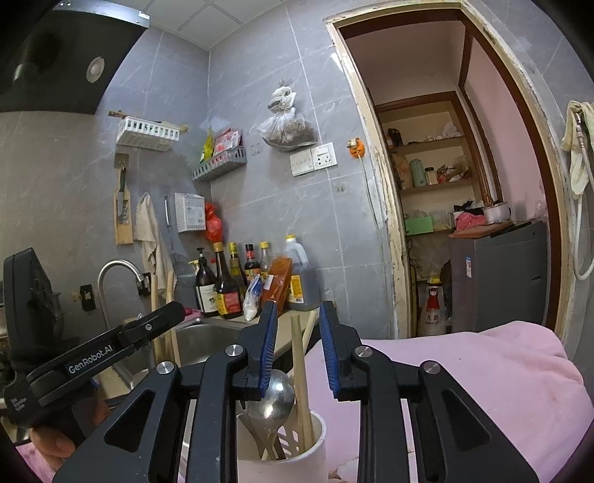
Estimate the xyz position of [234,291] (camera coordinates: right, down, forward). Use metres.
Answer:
(-0.208, 0.147, 0.756)

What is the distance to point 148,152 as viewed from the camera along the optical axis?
733 mm

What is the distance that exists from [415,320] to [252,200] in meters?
1.465

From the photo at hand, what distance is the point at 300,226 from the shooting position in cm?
81.3

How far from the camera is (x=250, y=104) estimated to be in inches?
34.55

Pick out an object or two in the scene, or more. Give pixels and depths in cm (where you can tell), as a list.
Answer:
- steel spoon (271, 397): 12.0 cm
- white utensil cup (281, 454)
- pink cloth (464, 379): 21.2 cm

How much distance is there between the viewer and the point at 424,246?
1757mm

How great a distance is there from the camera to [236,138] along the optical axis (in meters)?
0.869

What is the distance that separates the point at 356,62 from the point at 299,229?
0.779 meters

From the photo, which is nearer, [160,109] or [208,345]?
[208,345]

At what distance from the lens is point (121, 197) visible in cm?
62.5

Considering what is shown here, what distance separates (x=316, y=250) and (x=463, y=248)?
0.813 metres

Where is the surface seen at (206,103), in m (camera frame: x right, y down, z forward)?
(-0.492, -0.808, 1.017)

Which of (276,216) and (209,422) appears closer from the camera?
(209,422)

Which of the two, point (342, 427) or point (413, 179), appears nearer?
point (342, 427)

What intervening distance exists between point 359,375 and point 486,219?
1.502 meters

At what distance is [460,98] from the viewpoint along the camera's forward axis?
1.264m

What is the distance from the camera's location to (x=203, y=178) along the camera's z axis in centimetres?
94.6
